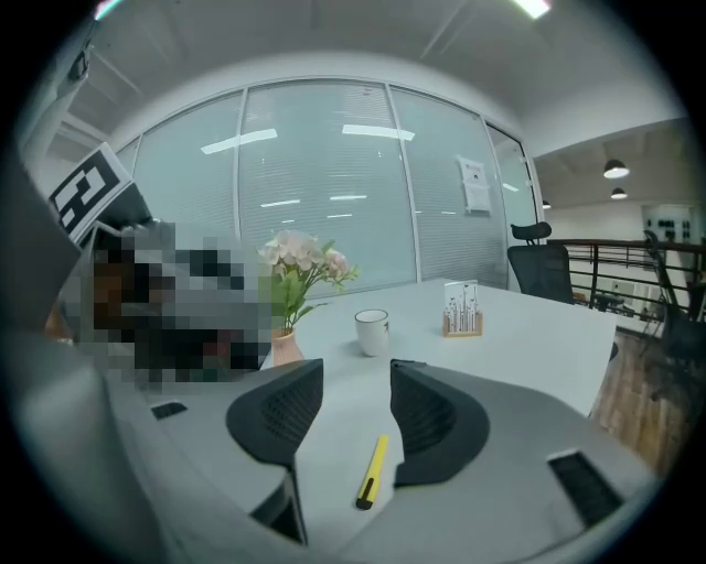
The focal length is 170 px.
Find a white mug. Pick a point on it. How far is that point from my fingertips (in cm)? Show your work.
Where the fingertips would meet: pixel (342, 357), depth ≈ 10.7 cm
White mug: pixel (372, 332), depth ≈ 35.1 cm
Ahead = object depth - fingertip depth = 35.1 - 10.7 = 24.4 cm
Right of the fingertips ≈ 5.0 cm
Down from the fingertips ≈ 6.2 cm
Straight-line distance = √(ahead² + right² + down²) = √(24.4² + 5.0² + 6.2²) = 25.7 cm
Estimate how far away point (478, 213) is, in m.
1.160
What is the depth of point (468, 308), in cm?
39.0
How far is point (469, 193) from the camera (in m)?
1.113
